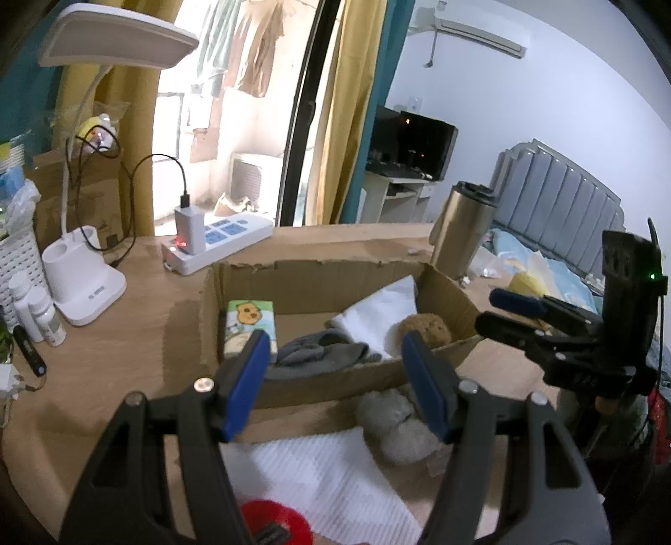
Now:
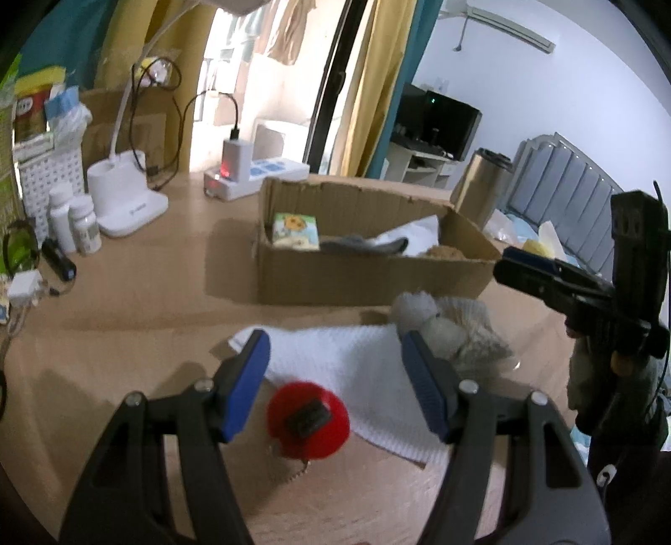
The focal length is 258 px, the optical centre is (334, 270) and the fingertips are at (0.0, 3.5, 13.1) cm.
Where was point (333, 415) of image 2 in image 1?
[293, 534]
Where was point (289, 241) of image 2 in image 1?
[243, 338]
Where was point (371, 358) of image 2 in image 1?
[334, 469]
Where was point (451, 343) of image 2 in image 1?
[419, 453]
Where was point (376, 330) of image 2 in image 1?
[340, 438]
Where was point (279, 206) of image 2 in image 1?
[232, 293]
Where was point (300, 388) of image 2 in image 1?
[260, 508]
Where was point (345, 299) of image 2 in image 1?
[308, 399]
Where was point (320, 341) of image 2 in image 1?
[279, 456]
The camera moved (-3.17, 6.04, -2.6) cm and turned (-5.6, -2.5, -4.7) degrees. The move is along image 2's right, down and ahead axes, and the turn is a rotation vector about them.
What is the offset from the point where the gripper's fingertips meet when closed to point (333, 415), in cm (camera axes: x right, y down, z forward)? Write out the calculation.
In image 1: (293, 534)
Lens distortion: too large to triangulate
Estimated depth ≈ 13.0 cm
Right of the camera ≈ 0.0 cm
Down from the camera ≈ 8.2 cm
From the fingertips = (right, down, depth) − fingertips = (0.0, 8.2, 13.0) − (0.0, 3.5, 13.1) = (0.0, 4.7, -0.1) cm
Is that point where the fingertips would close? no
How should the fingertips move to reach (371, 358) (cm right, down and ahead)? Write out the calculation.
In image 1: (334, 469)
Lens distortion: too large to triangulate
Estimated depth ≈ 18.1 cm
Right of the camera ≈ 2.7 cm
Down from the camera ≈ 6.5 cm
From the fingertips = (right, down, depth) − fingertips = (2.7, 6.5, 18.1) − (0.0, 3.5, 13.1) = (2.7, 3.0, 5.0) cm
Is that point where the fingertips would close? no
